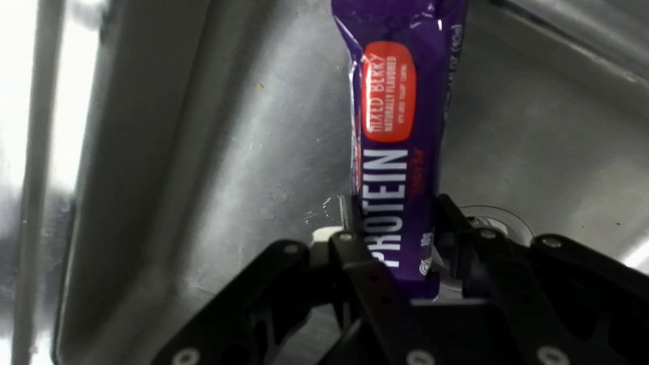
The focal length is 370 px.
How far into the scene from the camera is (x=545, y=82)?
261 millimetres

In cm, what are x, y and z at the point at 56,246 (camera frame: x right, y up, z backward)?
(-15.5, -3.9, -21.1)

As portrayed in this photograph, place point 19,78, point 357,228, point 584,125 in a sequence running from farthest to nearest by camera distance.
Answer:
point 584,125
point 19,78
point 357,228

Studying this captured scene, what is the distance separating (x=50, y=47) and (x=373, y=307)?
0.170m

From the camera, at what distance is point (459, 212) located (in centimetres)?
14.7

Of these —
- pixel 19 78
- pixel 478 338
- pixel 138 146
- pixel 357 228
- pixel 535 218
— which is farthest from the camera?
pixel 535 218

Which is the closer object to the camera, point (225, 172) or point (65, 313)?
point (65, 313)

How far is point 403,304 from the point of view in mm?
85

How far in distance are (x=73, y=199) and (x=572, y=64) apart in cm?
30.8

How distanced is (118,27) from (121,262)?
0.205 metres

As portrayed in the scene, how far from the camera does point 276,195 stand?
0.329m

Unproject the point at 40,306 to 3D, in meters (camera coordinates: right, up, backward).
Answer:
(-0.182, -0.082, -0.235)

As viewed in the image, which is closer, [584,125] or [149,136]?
[149,136]

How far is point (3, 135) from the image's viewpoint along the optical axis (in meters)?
0.177

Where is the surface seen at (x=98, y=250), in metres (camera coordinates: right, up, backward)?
(-0.152, -0.048, -0.245)

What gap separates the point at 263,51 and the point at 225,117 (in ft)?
0.197

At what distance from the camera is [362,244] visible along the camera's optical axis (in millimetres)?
121

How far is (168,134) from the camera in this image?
0.270m

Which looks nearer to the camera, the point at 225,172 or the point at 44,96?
the point at 44,96

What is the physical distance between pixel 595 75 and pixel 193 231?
0.344m

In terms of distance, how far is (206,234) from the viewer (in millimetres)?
353

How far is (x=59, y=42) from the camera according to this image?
15.6 cm

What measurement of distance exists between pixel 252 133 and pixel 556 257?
23.7cm
